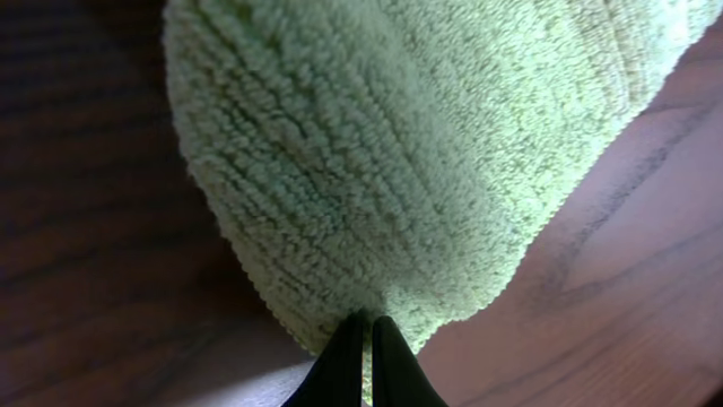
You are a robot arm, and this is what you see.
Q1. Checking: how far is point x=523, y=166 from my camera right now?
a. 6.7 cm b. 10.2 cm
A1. b

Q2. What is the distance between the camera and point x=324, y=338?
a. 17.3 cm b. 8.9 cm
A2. b

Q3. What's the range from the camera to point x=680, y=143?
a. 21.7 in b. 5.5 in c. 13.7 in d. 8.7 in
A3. b

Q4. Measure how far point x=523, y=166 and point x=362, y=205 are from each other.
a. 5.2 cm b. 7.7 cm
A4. a

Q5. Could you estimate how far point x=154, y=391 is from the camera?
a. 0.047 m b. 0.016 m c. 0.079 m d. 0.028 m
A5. c

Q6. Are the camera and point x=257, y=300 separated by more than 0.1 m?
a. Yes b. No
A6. b

